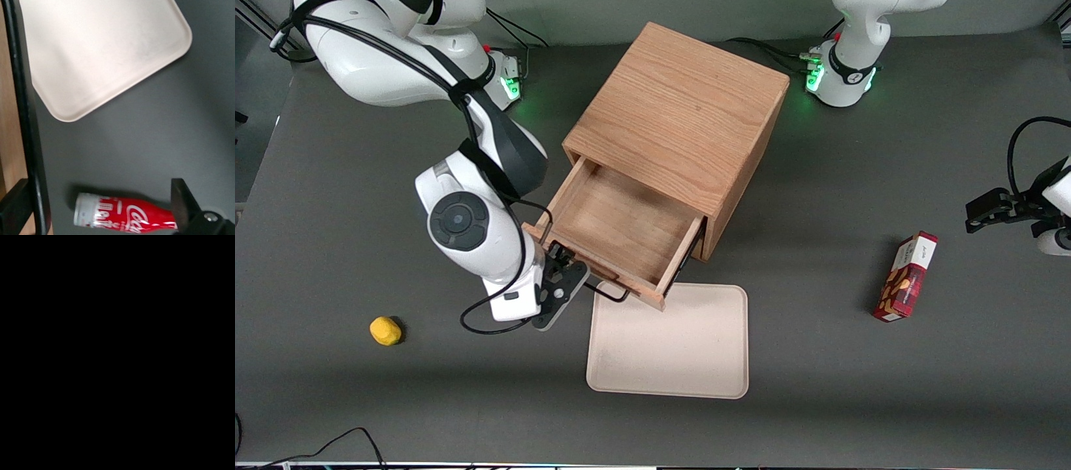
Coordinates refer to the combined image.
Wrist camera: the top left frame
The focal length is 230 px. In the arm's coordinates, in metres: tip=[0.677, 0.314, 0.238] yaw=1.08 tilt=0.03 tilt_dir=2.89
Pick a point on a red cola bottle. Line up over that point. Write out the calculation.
Red cola bottle: at (124, 214)
Where the gripper would land: (110, 117)
Offset right in the picture ≈ 0.019 m
Offset up in the picture ≈ -0.153 m
Picture right, in the arm's axes = (cos(yaw), sin(yaw)) = (cos(1.08), sin(1.08)) = (0.471, 0.882)
Picture up, in the arm's axes = (-sin(yaw), cos(yaw)) = (-0.882, 0.471)
Move = offset right × picture right + offset up × picture up = 0.019 × (0.471, 0.882) + (-0.153) × (-0.882, 0.471) = (0.144, -0.055) m
New position = tip + move = (0.677, 0.314) + (0.144, -0.055) = (0.821, 0.259) m
Distance to move = √(0.144² + (-0.055)²) = 0.154 m
Lined up already (within 0.02 m)? 0.154 ≥ 0.02, so no
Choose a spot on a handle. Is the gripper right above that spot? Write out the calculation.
Handle: at (21, 96)
Where the gripper would land: (110, 117)
Offset right in the picture ≈ -0.039 m
Offset up in the picture ≈ 0.061 m
Picture right, in the arm's axes = (cos(yaw), sin(yaw)) = (cos(1.08), sin(1.08)) = (0.471, 0.882)
Picture up, in the arm's axes = (-sin(yaw), cos(yaw)) = (-0.882, 0.471)
Move = offset right × picture right + offset up × picture up = -0.039 × (0.471, 0.882) + 0.061 × (-0.882, 0.471) = (-0.072, -0.006) m
New position = tip + move = (0.677, 0.314) + (-0.072, -0.006) = (0.605, 0.308) m
Distance to move = √((-0.072)² + (-0.006)²) = 0.072 m
Lined up (within 0.02 m)? 0.072 ≥ 0.02, so no
